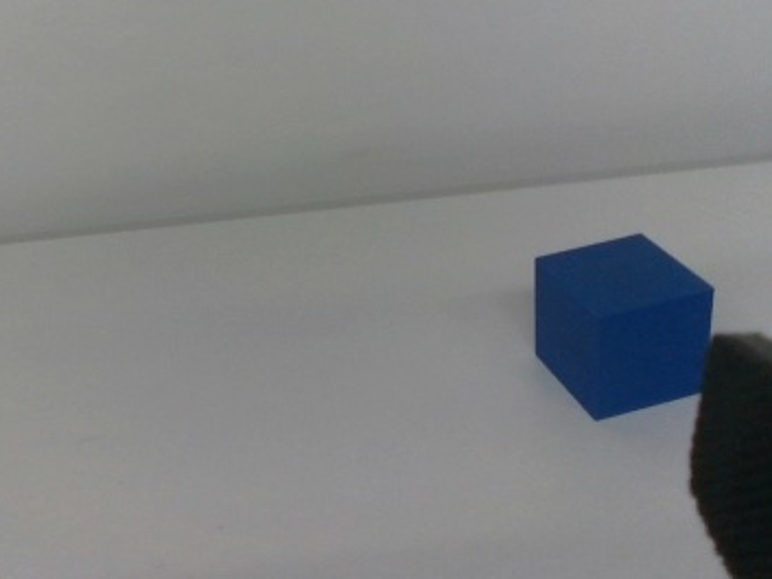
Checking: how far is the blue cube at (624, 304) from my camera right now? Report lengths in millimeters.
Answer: 388 millimeters.
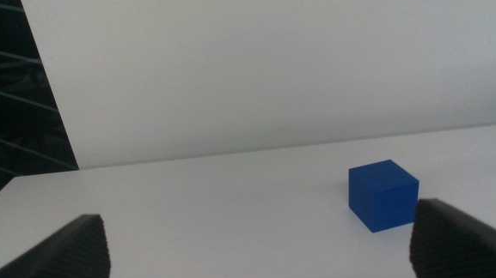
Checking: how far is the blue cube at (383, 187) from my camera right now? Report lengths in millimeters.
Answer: 389 millimeters.
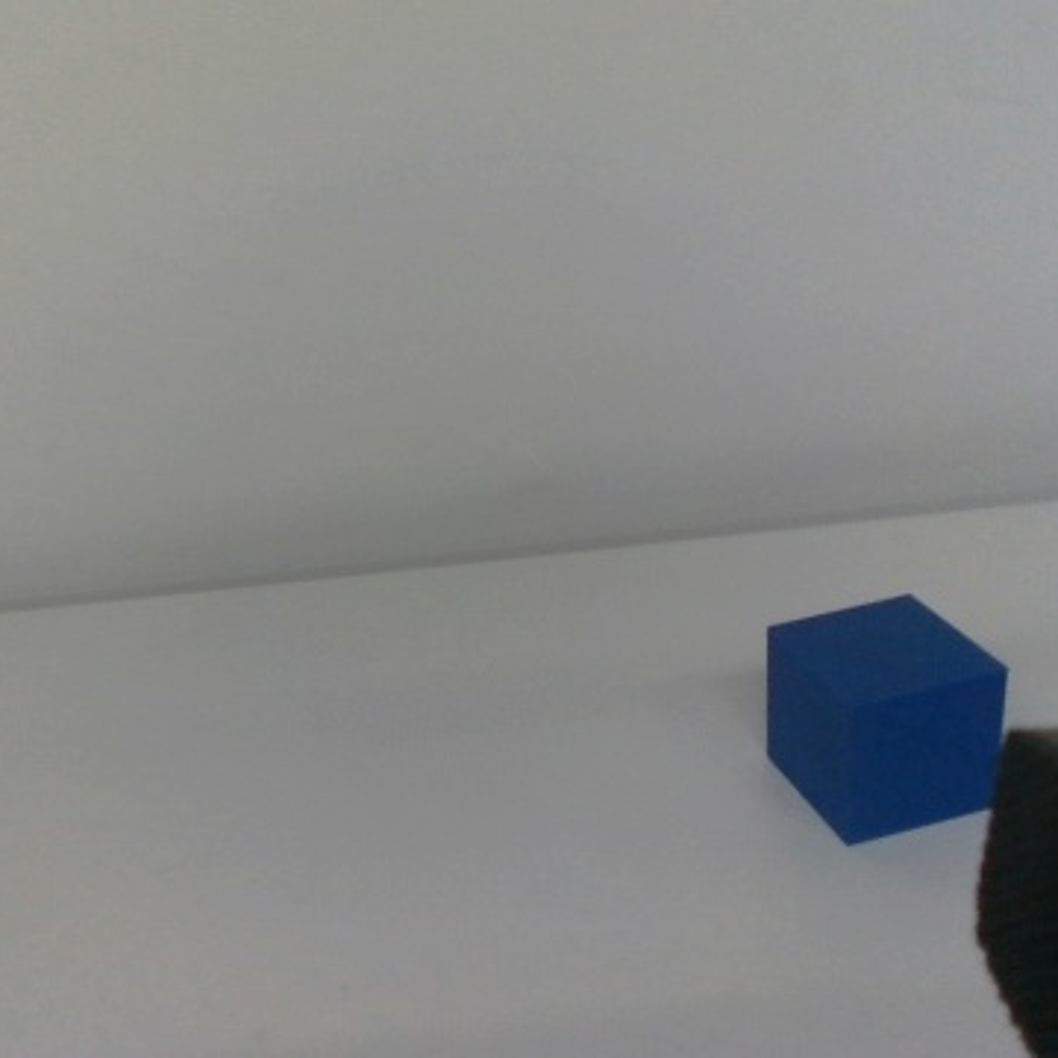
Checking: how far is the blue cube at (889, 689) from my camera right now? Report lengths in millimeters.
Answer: 388 millimeters.
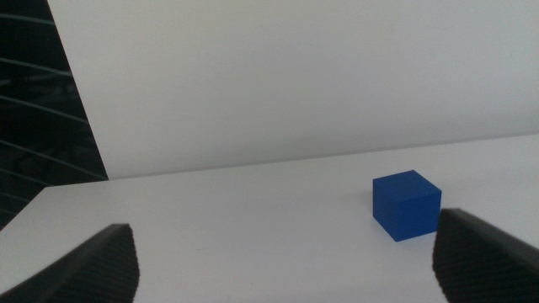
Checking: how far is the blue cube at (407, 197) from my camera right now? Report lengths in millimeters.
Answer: 389 millimeters.
